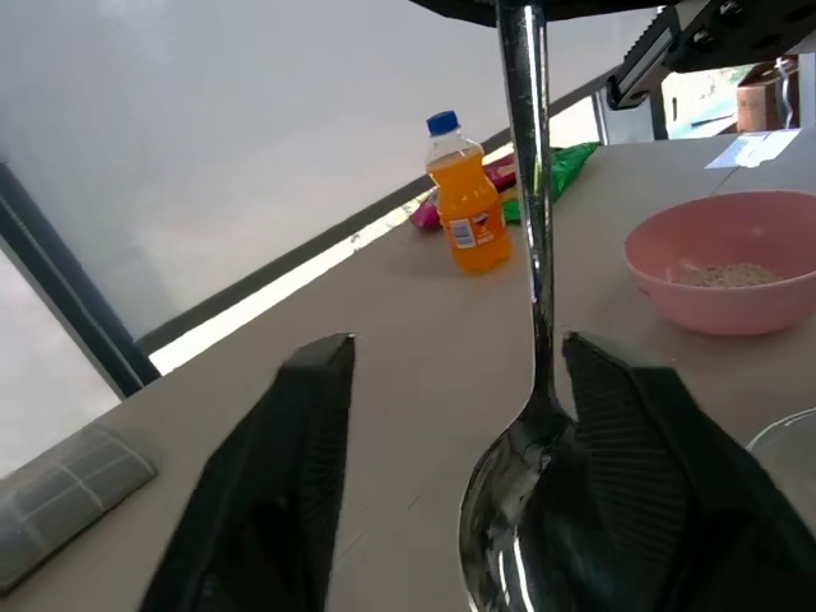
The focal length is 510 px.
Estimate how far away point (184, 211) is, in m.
0.691
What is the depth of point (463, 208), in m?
0.476
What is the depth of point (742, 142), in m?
0.560
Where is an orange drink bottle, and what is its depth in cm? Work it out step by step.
Position in the image: (466, 196)
Edges: (444, 113), (486, 271)
Span in pixels = sqrt((486 - 444)^2 + (271 - 113)^2) = 163 px
Physical span: about 15.5 cm
Distance from the camera = focal length * physical span / span in pixels = 510 * 15.5 / 163 = 48.5 cm
